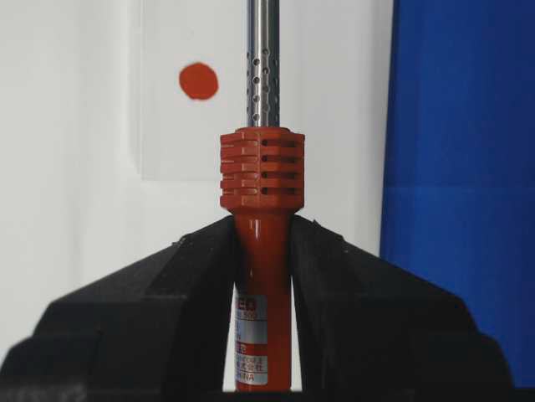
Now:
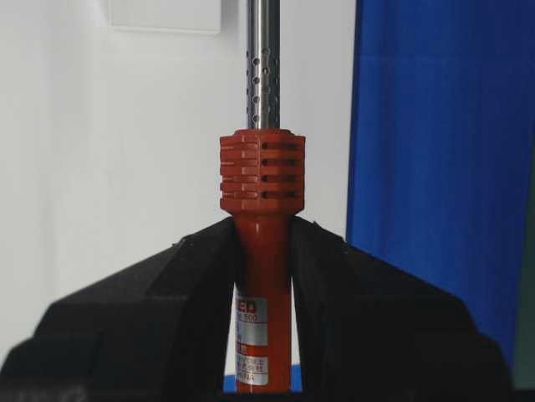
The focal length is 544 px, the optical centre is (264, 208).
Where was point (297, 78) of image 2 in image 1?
[326, 217]
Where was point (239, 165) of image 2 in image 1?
moved
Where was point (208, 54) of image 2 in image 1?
hidden
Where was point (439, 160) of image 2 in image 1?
[471, 292]
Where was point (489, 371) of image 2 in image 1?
on the gripper
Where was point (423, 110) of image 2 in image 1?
[455, 243]
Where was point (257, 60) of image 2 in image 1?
moved
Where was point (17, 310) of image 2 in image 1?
out of view
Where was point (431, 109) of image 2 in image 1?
[463, 241]
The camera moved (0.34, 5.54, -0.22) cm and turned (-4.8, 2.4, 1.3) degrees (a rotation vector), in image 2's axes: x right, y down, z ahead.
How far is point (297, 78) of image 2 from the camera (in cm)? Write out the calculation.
Match in image 1: (326, 217)
Lens distortion: small
Without the rotation = (326, 217) rotated by (4.8, -2.4, -1.3) degrees = (303, 170)
Disparity in y = 170 - 78 = 92 px
Pixels from centre = 170 - 208 = -38 px
Depth = (focal length × move down - pixels from centre × move ahead) / disparity = (544 × 5.54 - (-38) × (-0.22)) / 92 = (3013.76 - 8.36) / 92 = 3005.4 / 92 = 32.7 cm
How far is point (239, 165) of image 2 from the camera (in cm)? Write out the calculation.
Match in image 1: it moved, so can't triangulate
Estimated depth ≈ 15.0 cm
